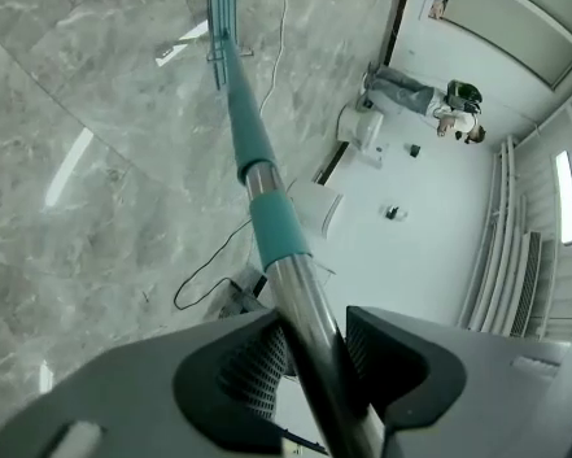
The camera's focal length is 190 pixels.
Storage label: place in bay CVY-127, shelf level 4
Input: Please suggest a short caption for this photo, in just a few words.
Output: Gripper holding a long pole indoors
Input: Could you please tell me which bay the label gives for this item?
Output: The label gives bay CVY-127.
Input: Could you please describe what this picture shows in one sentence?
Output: A gripper holds a long pole over a shiny, marbled floor in a white-walled room, with a person standing in the background and the view turned sideways.
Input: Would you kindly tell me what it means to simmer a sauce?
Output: Simmering means cooking it gently just below a full boil, with small bubbles rising.
Input: Compute the depth difference, the surface at x=452, y=199 minus the pole at x=314, y=339.
Output: 6.9 feet
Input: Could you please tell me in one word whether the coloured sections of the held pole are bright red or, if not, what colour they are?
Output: Teal
